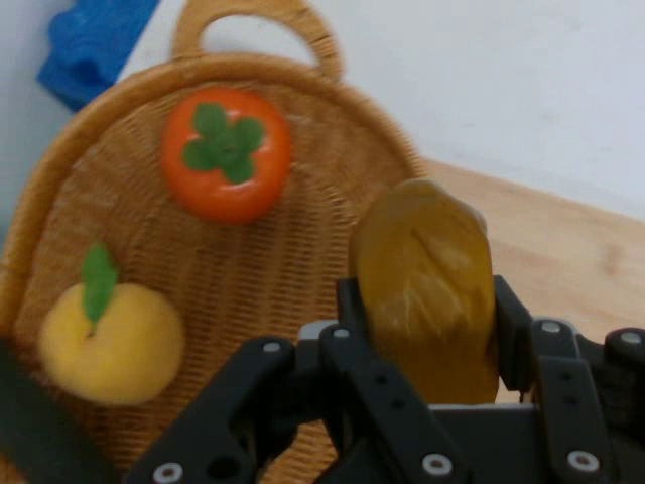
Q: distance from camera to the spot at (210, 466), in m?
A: Along the camera's viewing axis, the spot at (210, 466) is 0.101 meters out.
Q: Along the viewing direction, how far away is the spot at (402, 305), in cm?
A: Relative to the camera, the spot at (402, 305) sits at a depth of 17.1 centimeters.
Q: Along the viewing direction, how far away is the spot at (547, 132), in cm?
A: In this image, the depth of the spot at (547, 132) is roughly 45.8 centimeters.
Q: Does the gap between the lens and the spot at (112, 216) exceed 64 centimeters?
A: No
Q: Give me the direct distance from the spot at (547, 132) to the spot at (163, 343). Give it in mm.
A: In the real scene, the spot at (547, 132) and the spot at (163, 343) are separated by 313 millimeters, point to point.
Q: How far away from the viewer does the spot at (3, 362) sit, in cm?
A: The spot at (3, 362) lies at roughly 34.2 centimeters from the camera.
